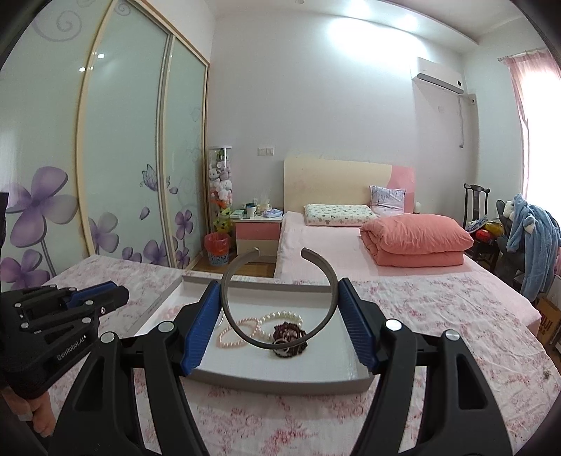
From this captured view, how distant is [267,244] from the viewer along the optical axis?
2110 mm

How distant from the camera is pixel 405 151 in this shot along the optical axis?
2.09 metres

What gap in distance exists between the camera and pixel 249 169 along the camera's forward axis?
2.28 m

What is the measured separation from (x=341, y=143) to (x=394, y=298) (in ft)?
6.87

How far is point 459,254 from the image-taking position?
40.00 inches

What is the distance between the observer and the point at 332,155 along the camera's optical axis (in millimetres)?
2185

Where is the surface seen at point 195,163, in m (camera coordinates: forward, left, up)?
(2.058, 0.874, 0.668)

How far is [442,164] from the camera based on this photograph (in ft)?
6.81

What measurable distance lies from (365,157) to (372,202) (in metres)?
0.51

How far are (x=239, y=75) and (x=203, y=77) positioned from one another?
0.41m

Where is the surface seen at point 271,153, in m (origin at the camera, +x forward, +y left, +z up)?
(2.221, 0.096, 0.796)

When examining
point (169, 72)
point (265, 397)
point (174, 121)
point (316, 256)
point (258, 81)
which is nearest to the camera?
point (316, 256)

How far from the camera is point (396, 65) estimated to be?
1787mm

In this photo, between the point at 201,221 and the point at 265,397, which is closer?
the point at 265,397

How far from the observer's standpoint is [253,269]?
80.63 inches

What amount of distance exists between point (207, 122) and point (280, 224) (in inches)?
56.35

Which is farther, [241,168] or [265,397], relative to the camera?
[241,168]

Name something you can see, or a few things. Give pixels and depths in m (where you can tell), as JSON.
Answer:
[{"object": "tray", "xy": [281, 381], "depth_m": 0.185}, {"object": "pearls", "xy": [257, 325], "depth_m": 0.303}, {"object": "grey open bangle", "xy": [281, 302]}]
